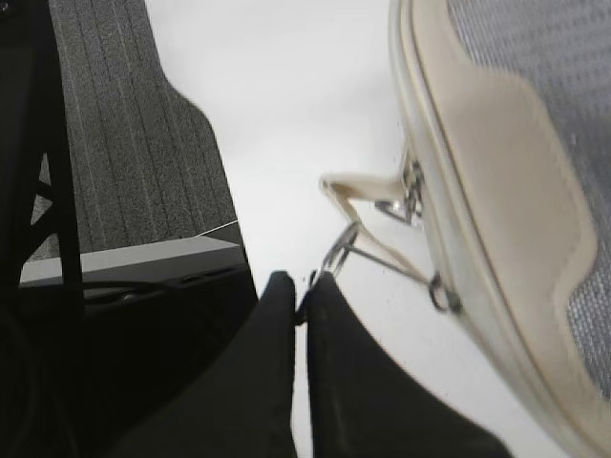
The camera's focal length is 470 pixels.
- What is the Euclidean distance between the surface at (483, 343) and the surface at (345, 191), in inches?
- 6.1 inches
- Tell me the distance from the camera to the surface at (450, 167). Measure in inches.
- 5.3 inches
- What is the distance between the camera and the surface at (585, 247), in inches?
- 4.7 inches
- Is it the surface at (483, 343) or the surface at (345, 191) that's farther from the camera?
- The surface at (345, 191)
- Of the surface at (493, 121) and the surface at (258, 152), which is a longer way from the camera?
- The surface at (258, 152)
